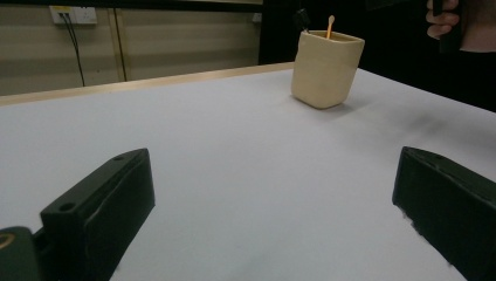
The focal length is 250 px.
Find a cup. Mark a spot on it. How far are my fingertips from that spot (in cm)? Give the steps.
Where the fingertips would meet: at (271, 155), depth ≈ 11.2 cm
Cup: at (324, 69), depth ≈ 38.4 cm
Ahead = object depth − fingertip depth = 38.4 − 11.2 = 27.2 cm
Right of the fingertips ≈ 10.7 cm
Down from the fingertips ≈ -11.4 cm
Total distance = √(ahead² + right² + down²) = √(27.2² + 10.7² + (-11.4)²) = 31.4 cm
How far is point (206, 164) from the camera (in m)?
0.271
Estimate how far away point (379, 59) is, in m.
0.973
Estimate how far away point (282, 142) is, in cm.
32.3
